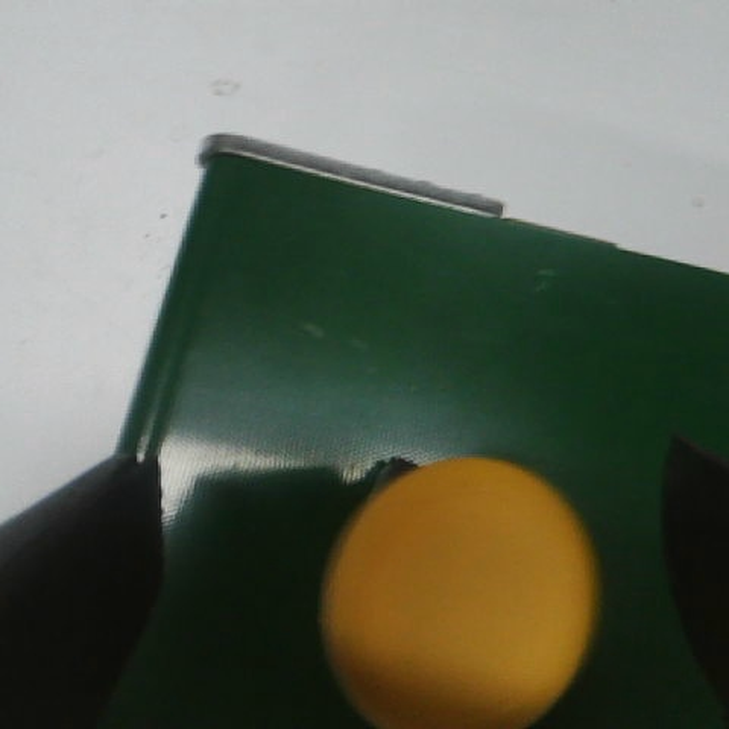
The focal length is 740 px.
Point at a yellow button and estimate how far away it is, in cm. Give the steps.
Pixel: (462, 591)
Opposite edges: (324, 593), (597, 593)
Size in pixels = 597 - 324 = 273 px
Physical size ~ 4.4 cm
Distance from the camera = focal length * physical size / size in pixels = 740 * 4.4 / 273 = 11.9 cm
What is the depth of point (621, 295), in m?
0.196
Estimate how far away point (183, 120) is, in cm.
26.3
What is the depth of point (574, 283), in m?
0.195
